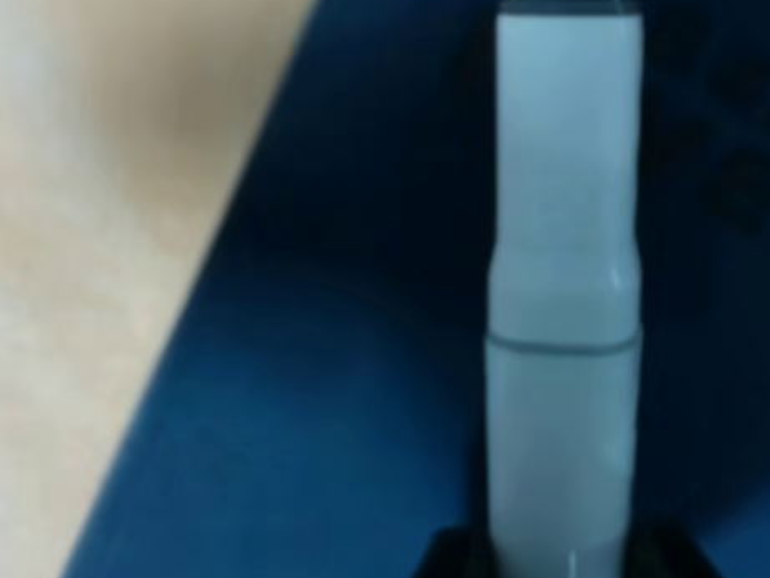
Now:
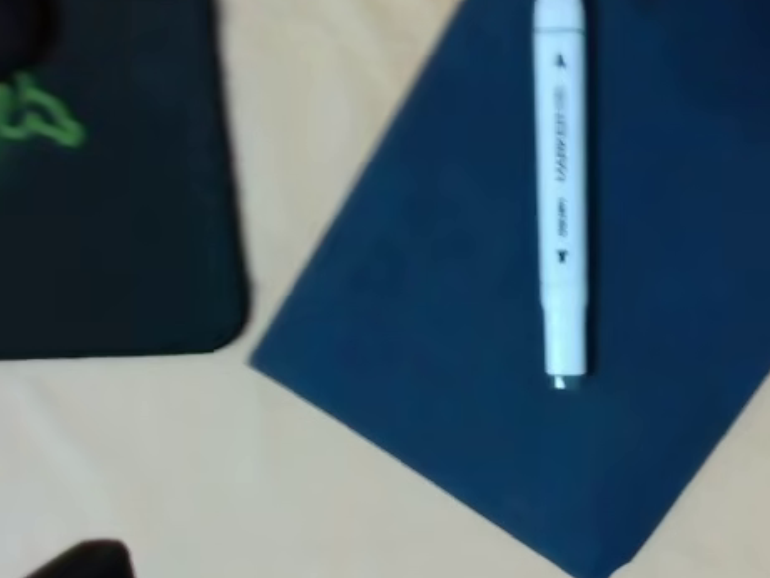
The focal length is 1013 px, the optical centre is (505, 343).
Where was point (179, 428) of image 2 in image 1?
out of view
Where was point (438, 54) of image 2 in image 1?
[193, 368]
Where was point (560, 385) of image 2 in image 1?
out of view
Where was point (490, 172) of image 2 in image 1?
out of view
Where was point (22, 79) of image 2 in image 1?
out of view
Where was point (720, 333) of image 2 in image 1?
out of view
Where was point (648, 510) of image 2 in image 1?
out of view
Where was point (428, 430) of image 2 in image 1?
out of view
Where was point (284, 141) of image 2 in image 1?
out of view
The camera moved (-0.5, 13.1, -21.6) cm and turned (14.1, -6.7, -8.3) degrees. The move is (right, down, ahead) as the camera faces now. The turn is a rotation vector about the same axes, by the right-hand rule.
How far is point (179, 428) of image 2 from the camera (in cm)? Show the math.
In image 1: out of view, so can't triangulate
Estimated depth ≈ 39.8 cm
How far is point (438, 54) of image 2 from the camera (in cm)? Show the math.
In image 1: (193, 368)
Lens distortion: small
Without the rotation = (193, 368) rotated by (-14.1, 6.7, 8.3) degrees = (293, 581)
Disparity in y = 581 − 54 = 527 px
Pixels from centre = 581 − 343 = 238 px
Depth = (focal length × move down − pixels from centre × move ahead) / disparity = (1013 × 13.1 − 238 × (-21.6)) / 527 = (13270.3 − (-5140.8)) / 527 = 18411.1 / 527 = 34.9 cm
